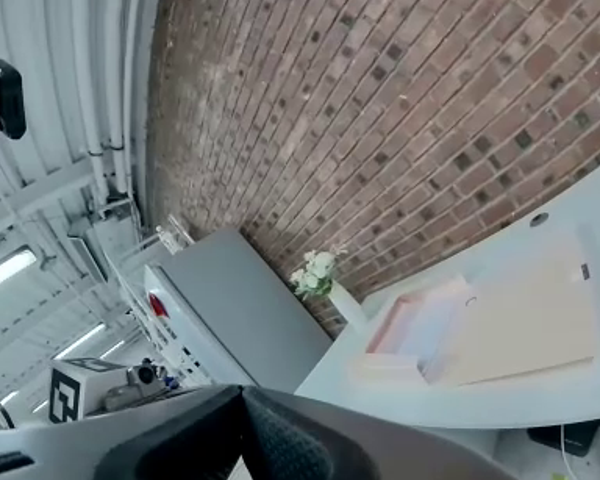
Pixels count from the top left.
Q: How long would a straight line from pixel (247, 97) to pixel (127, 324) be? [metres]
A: Roughly 4.32 m
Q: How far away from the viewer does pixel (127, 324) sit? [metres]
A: Roughly 3.37 m
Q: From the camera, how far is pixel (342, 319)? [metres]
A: Roughly 1.28 m
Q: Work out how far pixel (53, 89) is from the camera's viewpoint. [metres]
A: Roughly 0.95 m
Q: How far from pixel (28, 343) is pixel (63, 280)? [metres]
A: Roughly 1.51 m
